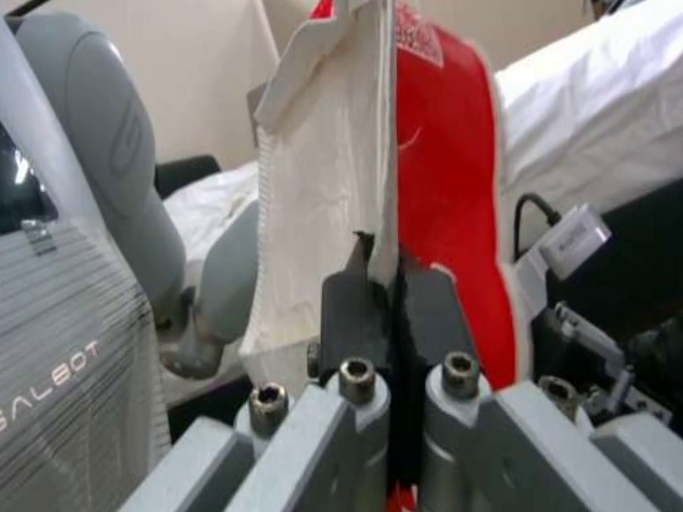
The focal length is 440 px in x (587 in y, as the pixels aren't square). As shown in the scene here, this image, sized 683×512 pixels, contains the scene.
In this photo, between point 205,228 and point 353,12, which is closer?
point 353,12

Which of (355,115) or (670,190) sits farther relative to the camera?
(670,190)

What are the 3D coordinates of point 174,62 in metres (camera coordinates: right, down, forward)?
(-0.813, -0.705, 2.143)

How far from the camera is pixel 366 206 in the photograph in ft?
0.50

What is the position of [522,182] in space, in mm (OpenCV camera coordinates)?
(322, -98, 783)

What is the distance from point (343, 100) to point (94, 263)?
0.383ft

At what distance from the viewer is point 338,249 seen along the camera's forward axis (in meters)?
0.17

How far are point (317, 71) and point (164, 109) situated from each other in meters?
2.06

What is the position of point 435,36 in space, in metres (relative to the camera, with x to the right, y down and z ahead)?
(0.036, -0.062, 0.167)

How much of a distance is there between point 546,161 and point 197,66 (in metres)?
2.04

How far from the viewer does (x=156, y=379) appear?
0.21 meters

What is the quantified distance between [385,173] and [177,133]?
2148mm

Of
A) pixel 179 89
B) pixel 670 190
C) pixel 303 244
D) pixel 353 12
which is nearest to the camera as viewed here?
pixel 353 12

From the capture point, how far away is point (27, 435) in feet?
0.44

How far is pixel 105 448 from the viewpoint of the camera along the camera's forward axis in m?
0.17

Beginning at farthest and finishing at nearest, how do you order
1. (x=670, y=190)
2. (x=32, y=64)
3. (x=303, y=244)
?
(x=670, y=190) > (x=32, y=64) > (x=303, y=244)

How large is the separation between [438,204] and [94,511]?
0.498ft

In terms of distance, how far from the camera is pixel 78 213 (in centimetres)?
18.8

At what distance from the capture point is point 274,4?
12.155 ft

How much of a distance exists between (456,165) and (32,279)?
0.15m

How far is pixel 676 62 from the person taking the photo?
0.71 metres

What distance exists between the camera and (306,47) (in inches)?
6.51

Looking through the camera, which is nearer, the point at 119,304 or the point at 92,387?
the point at 92,387
